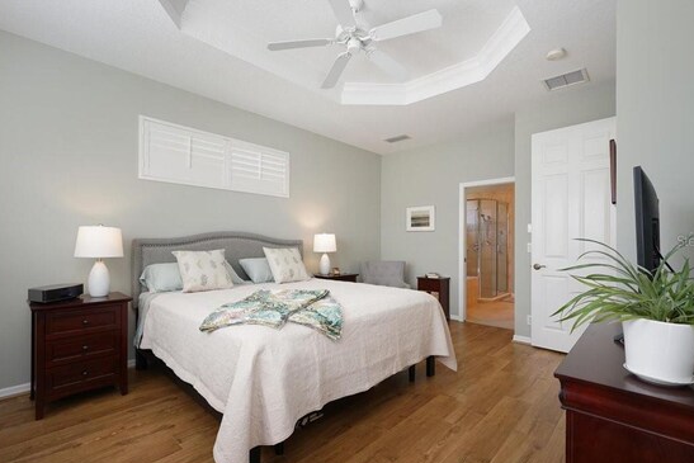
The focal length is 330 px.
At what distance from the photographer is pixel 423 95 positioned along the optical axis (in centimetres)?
376

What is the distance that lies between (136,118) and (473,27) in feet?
10.4

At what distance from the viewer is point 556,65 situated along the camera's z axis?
307cm

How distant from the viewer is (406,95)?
3882 mm

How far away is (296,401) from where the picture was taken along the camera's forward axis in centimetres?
163

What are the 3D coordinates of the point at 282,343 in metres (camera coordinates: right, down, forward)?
(-0.33, 0.56, 1.62)

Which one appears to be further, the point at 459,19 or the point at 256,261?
the point at 256,261

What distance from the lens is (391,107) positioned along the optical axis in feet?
13.0

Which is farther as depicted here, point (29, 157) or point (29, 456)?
point (29, 157)

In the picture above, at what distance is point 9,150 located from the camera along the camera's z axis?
2.43 meters

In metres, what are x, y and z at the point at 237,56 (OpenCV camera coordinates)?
(-0.96, -1.52, 2.85)

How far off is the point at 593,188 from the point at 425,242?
241 cm

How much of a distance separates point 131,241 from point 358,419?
258cm

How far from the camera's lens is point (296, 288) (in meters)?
3.00

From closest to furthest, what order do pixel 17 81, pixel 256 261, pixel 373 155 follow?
1. pixel 17 81
2. pixel 256 261
3. pixel 373 155

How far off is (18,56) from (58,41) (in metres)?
0.31

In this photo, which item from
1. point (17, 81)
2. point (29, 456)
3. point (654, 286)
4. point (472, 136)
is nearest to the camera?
point (654, 286)

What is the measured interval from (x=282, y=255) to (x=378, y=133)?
240cm

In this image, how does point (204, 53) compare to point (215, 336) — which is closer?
point (215, 336)

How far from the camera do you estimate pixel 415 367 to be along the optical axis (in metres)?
2.96

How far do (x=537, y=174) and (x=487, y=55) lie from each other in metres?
1.42

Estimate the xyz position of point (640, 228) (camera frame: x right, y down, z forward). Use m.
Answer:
(0.95, -0.01, 1.10)

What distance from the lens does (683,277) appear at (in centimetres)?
87
